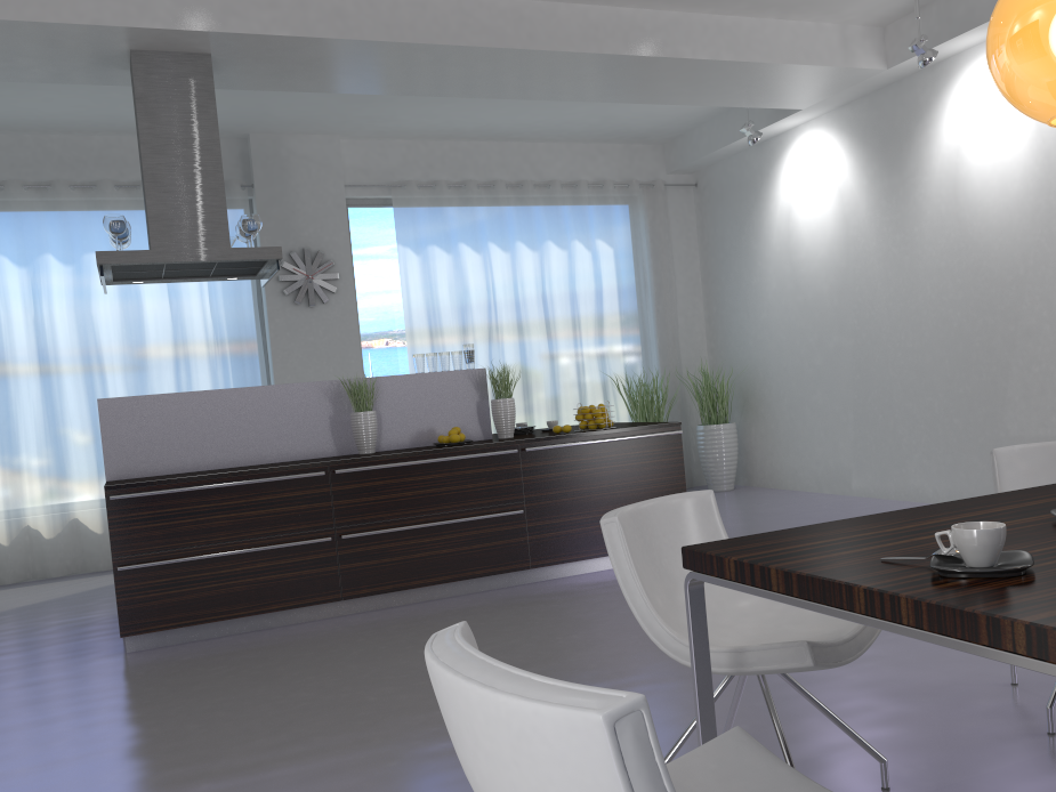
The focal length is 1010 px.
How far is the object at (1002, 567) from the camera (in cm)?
160.8
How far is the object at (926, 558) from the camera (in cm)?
170.2
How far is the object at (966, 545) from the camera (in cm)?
160.8
